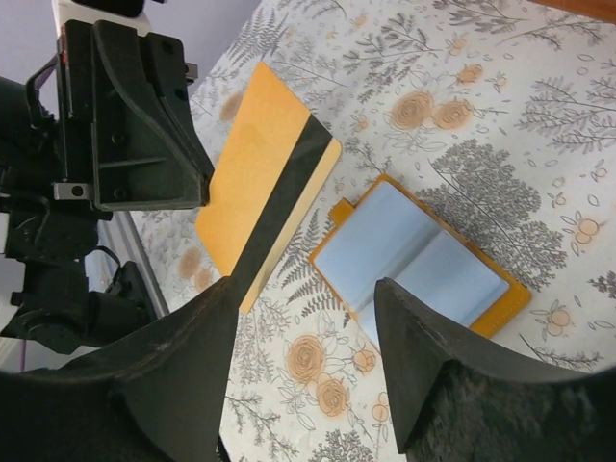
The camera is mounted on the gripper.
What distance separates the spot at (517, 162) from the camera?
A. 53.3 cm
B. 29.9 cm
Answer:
B
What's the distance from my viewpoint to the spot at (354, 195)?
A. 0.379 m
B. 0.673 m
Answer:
A
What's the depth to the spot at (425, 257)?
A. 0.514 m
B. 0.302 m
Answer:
B
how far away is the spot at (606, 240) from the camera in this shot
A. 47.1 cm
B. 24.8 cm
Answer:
B
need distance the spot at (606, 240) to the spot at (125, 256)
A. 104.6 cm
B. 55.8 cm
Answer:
B
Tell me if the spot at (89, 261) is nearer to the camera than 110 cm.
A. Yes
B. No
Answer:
A
